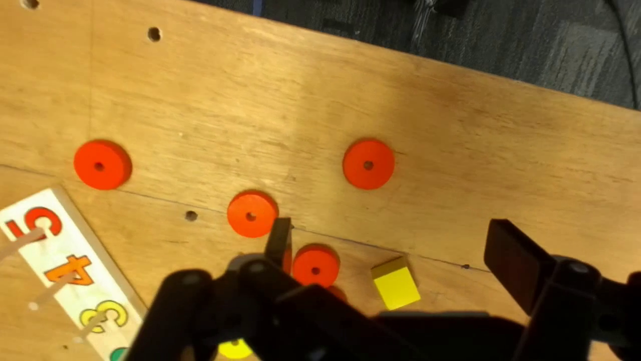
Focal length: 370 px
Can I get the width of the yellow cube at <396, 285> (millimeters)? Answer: 29mm
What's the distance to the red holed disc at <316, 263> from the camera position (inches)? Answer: 11in
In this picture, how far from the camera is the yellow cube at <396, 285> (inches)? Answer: 11in
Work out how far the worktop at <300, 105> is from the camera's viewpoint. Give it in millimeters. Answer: 255mm
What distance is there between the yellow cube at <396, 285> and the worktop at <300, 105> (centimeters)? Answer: 15cm
